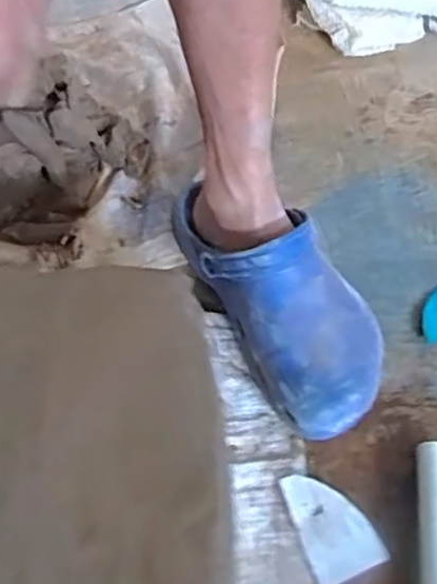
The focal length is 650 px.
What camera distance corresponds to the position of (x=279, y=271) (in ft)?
1.72

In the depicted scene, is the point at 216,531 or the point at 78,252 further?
the point at 78,252

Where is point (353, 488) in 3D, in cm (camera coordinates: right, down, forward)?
(10.5, 15.2, 50.9)

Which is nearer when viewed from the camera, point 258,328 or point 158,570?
point 158,570

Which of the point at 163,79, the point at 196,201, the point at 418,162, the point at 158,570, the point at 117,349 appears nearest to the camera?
the point at 158,570

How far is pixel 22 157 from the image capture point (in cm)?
66.3

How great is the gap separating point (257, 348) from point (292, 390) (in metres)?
0.05

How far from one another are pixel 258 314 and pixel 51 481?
0.701 ft

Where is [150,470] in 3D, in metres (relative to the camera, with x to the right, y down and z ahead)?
(-0.038, 0.102, 0.388)

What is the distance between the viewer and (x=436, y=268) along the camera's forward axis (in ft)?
2.07

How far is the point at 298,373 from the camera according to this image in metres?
0.51

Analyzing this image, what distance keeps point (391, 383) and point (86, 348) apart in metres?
0.27

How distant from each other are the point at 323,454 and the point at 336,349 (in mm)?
85

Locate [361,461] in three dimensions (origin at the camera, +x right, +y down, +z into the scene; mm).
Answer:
(115, 134, 522)

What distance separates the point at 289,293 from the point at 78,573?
265mm

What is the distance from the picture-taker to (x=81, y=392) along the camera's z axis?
0.41 meters

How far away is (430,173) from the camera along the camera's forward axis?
2.281ft

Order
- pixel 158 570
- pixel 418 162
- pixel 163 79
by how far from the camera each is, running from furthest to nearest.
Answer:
pixel 163 79
pixel 418 162
pixel 158 570

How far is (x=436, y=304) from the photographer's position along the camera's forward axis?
593mm

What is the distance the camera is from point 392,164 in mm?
710

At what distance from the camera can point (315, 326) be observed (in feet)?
1.73

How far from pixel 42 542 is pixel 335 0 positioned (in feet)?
2.39

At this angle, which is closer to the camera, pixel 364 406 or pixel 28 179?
pixel 364 406
